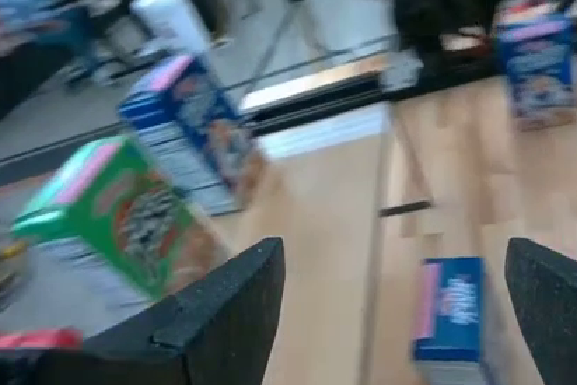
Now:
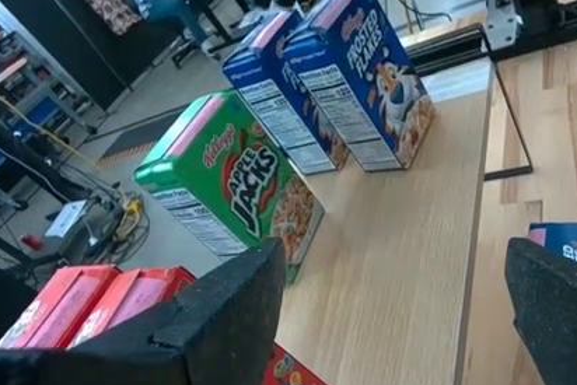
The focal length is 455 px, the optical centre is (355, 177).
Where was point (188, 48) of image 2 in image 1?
[79, 75]
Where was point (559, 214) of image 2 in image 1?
[453, 246]
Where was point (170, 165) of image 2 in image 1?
[55, 215]
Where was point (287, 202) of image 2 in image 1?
[190, 246]
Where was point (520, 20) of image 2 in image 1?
[419, 63]
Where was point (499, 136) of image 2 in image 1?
[399, 173]
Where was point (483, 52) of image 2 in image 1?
[383, 93]
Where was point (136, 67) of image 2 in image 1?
[17, 94]
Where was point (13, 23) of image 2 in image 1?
out of view
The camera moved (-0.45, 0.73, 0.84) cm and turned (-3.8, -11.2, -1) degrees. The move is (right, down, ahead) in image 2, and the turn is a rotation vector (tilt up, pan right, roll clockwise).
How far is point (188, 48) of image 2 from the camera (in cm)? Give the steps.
Match in image 1: (79, 75)
Lens distortion: small
Without the rotation = (79, 75) rotated by (3.8, 11.2, 1) degrees = (188, 50)
Parallax in y = 50 - 48 = 2 px, too small to triangulate
Depth by eye ~ 497.7 cm
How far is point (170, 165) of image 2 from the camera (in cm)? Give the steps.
Match in image 1: (55, 215)
Lens distortion: small
Without the rotation = (55, 215) rotated by (3.8, 11.2, 1) degrees = (170, 178)
Parallax in y = 178 - 165 = 13 px
Pixels from centre = 178 - 177 = 1 px
Depth = (focal length * move down - pixels from centre * move ahead) / parallax = (455 * 0.73 - 1 * 0.84) / 13 = (332.15 - 0.84) / 13 = 331.31 / 13 = 25.5 cm
